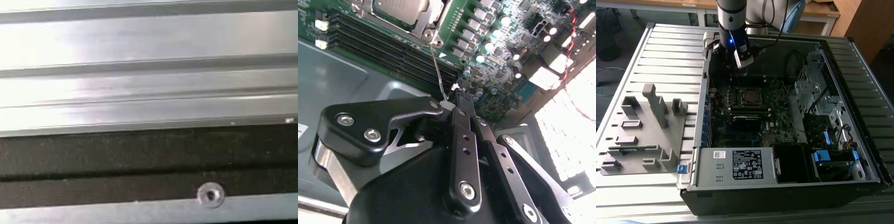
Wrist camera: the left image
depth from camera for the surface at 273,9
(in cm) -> 28.3 centimeters
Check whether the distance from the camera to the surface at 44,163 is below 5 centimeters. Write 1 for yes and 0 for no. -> 0
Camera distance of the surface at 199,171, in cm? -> 8.2 centimeters
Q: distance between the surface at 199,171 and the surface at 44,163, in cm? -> 3.0 centimeters
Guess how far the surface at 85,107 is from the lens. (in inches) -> 10.7 inches
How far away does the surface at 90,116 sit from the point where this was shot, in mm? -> 269 millimeters
